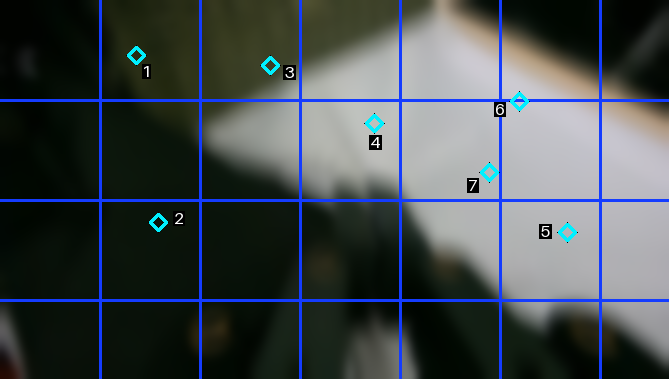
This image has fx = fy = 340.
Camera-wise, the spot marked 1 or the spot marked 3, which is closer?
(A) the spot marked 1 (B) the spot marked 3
A
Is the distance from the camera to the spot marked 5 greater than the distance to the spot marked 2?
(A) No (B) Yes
B
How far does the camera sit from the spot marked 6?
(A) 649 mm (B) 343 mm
B
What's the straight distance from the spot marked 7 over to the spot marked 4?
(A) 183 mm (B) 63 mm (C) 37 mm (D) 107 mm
D
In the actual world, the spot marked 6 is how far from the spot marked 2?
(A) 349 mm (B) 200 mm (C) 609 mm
A
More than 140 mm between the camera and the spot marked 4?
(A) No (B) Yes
B
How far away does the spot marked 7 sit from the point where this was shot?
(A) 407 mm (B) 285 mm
B
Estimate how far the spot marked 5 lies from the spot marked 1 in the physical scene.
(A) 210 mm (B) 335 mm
B
